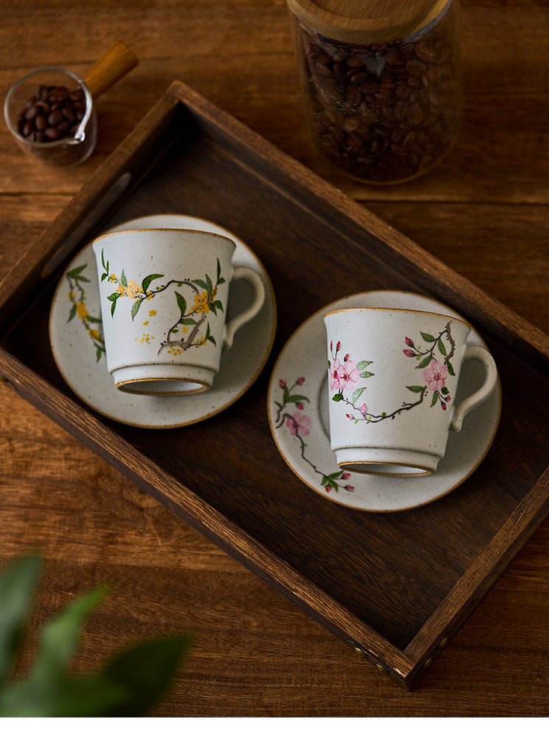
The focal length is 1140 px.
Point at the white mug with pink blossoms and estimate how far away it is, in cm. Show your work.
Pixel: (398, 387)
Opposite edges: (377, 473), (415, 311)
Size in pixels = sqrt((415 - 377)^2 + (473 - 311)^2) = 166 px
Real size: about 9.3 cm
Distance = focal length * real size / size in pixels = 1140 * 9.3 / 166 = 63.9 cm
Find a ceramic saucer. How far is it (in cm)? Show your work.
Pixel: (314, 425)
Opposite edges: (270, 381), (478, 463)
Size in pixels = sqrt((478 - 270)^2 + (463 - 381)^2) = 224 px
Real size: about 13.3 cm
Distance = focal length * real size / size in pixels = 1140 * 13.3 / 224 = 67.7 cm
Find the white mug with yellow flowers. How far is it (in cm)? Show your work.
Pixel: (168, 307)
Opposite edges: (162, 394), (173, 229)
Size in pixels = sqrt((173 - 162)^2 + (394 - 229)^2) = 165 px
Real size: about 9.5 cm
Distance = focal length * real size / size in pixels = 1140 * 9.5 / 165 = 65.6 cm
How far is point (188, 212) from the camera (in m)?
0.742
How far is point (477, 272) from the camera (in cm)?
72.8
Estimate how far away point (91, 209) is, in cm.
71.2
